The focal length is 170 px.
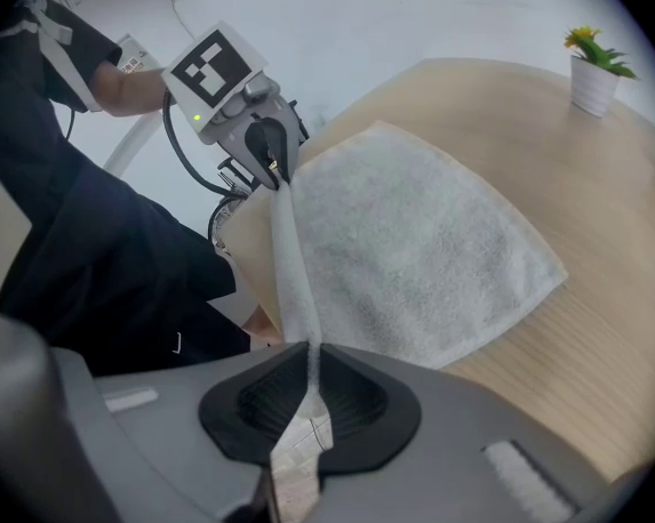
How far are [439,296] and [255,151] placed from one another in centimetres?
24.5

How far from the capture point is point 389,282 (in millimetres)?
128

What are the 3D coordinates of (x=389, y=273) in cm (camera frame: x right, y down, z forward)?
(4.8, 0.9, 13.1)

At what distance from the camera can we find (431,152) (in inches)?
6.62

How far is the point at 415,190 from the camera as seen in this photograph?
0.155 metres

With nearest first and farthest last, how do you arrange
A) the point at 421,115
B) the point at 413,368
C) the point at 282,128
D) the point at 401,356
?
the point at 413,368 < the point at 401,356 < the point at 282,128 < the point at 421,115

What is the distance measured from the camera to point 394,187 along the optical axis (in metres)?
0.167

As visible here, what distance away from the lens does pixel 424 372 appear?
0.215 feet

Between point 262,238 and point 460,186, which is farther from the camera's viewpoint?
point 262,238

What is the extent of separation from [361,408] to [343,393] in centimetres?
1.6

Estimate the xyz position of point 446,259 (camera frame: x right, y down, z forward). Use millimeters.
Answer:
(89, -1, 116)

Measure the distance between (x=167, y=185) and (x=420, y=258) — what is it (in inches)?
85.37

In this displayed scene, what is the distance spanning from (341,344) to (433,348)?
0.064 m

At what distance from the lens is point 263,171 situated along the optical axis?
0.197 m

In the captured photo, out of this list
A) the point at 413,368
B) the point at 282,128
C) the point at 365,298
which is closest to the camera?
the point at 413,368

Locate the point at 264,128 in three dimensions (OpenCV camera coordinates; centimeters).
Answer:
(-7.9, -17.4, 18.3)

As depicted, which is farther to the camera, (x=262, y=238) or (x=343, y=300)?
(x=262, y=238)

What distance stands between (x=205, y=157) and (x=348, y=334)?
82.20 inches

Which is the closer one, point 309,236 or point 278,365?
point 278,365

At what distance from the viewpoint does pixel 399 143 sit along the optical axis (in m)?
0.198

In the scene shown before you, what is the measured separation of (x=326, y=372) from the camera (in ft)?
0.315

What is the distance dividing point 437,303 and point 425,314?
1.1 cm

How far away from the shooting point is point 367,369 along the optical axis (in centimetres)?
7.1
